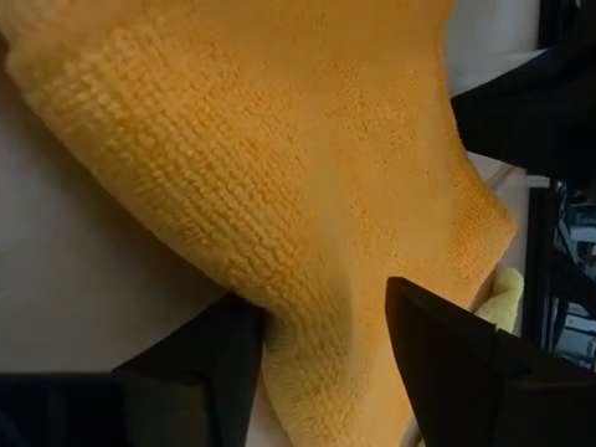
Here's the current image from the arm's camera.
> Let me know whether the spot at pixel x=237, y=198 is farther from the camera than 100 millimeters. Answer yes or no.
No.
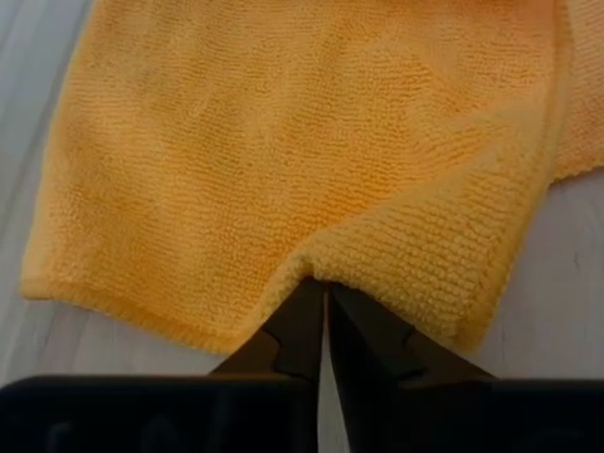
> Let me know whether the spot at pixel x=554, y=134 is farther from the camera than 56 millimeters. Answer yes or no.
Yes.
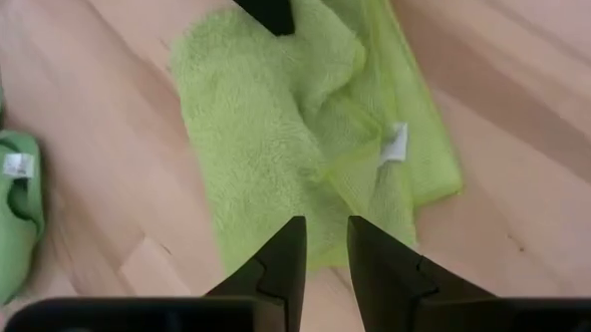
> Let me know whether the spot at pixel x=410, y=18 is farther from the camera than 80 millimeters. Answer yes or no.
Yes.
